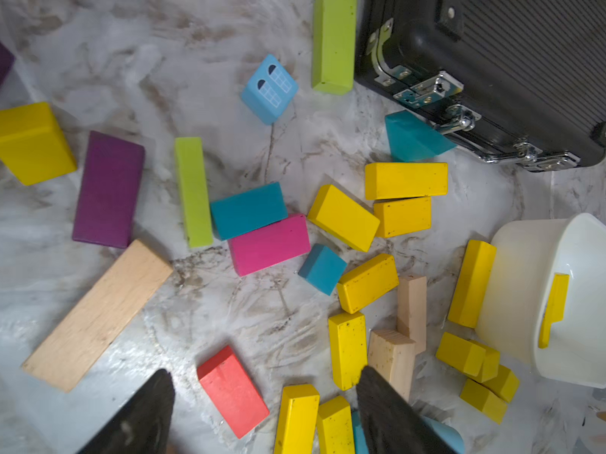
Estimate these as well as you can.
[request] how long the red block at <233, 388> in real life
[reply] About 6.2 centimeters, I think.
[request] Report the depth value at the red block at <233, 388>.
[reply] I'd say 18.6 centimeters.
